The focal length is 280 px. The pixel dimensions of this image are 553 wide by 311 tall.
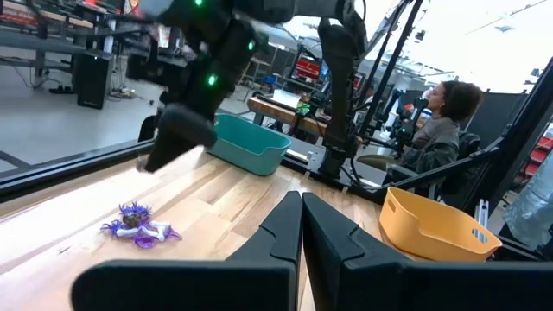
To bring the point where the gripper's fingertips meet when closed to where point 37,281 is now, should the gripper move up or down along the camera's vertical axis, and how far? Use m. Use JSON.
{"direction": "down", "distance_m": 0.093}

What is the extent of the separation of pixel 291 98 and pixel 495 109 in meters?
2.805

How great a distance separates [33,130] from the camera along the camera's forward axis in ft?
7.414

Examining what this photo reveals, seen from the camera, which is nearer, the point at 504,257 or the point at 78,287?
the point at 78,287

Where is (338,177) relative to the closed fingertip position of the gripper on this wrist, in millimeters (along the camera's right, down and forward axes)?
(153, 35, 651)

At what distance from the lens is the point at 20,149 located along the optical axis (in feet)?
6.401

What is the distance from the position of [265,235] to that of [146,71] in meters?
0.285

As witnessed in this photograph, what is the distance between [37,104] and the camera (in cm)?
274.9

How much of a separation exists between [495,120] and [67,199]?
13.836 feet

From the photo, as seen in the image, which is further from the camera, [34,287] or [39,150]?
[39,150]

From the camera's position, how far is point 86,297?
3.4cm

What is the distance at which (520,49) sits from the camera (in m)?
4.198

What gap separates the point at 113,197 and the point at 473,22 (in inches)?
215.35

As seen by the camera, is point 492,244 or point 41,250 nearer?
point 41,250

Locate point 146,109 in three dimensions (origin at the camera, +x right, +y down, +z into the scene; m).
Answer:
(-1.769, -0.651, 3.738)

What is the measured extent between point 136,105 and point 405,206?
389.2cm

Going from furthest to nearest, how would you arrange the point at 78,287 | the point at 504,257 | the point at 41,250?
the point at 504,257 > the point at 41,250 > the point at 78,287

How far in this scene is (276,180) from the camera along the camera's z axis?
657 mm

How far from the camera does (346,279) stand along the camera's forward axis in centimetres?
5.7

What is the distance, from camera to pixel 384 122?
264.9cm

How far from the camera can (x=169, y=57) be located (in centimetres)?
29.9

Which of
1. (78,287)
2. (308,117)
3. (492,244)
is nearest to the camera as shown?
(78,287)

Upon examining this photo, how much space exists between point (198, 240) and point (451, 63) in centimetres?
531.2

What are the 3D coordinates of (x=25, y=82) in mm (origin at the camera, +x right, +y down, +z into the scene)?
(-2872, -856, 3143)

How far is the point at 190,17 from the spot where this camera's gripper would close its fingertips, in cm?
23.5

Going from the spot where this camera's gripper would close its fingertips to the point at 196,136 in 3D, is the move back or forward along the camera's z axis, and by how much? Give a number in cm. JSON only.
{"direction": "forward", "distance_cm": 16.2}

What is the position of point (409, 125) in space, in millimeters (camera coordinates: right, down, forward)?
(887, -216, 1876)
